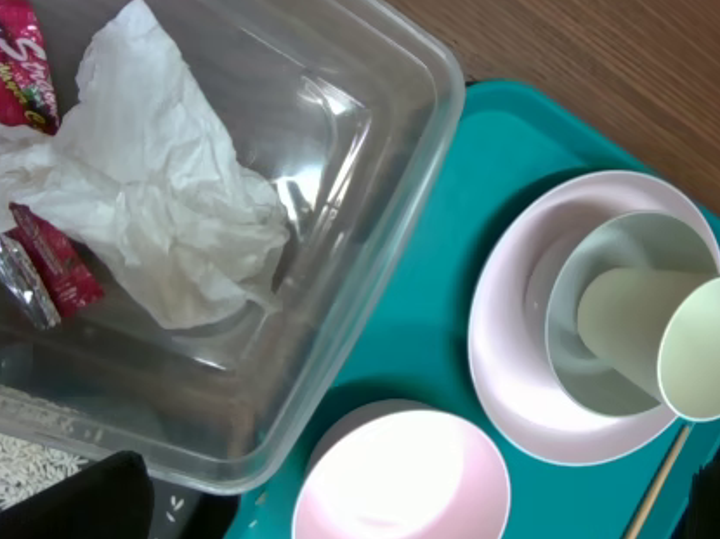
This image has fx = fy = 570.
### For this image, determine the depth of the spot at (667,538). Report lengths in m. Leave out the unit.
0.382

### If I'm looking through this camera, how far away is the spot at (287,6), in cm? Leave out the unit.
27.0

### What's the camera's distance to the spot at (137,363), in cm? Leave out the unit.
29.5

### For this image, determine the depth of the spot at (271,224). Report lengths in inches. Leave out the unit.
11.4

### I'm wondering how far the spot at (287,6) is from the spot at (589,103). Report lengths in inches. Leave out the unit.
7.3

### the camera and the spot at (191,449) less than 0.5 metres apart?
yep

